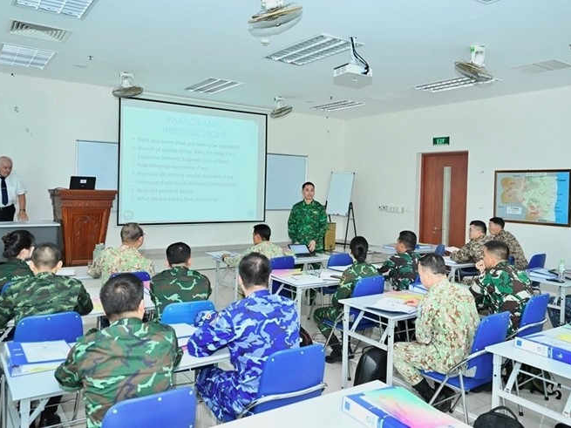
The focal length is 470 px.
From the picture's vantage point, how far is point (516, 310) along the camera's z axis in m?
3.36

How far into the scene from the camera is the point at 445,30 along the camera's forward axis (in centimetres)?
481

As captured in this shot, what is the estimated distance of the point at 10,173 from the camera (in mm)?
7120

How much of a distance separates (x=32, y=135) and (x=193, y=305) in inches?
243

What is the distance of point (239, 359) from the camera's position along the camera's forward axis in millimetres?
2340

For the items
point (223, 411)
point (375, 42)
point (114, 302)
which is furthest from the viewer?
point (375, 42)

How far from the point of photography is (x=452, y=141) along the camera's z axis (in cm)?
869

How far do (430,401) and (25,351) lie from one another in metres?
2.31

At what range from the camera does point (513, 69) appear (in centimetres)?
619

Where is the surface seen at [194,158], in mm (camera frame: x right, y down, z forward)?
(-1672, -1031, 8791)

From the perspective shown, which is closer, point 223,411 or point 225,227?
point 223,411

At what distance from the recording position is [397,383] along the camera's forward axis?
3.58 m

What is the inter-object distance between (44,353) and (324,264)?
13.4ft

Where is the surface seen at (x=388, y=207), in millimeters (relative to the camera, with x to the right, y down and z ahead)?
(2189, -148, 10014)

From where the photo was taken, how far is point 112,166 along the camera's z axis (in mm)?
8393

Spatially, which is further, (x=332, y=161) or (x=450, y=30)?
(x=332, y=161)

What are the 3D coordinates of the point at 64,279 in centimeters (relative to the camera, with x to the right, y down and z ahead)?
(-136, 40, 295)

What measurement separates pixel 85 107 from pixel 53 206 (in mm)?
1820

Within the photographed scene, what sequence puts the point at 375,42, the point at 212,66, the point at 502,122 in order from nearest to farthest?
1. the point at 375,42
2. the point at 212,66
3. the point at 502,122

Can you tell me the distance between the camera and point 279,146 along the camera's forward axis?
10271 millimetres

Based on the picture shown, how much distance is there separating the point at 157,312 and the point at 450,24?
3.84 m

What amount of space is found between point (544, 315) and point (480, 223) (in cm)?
258
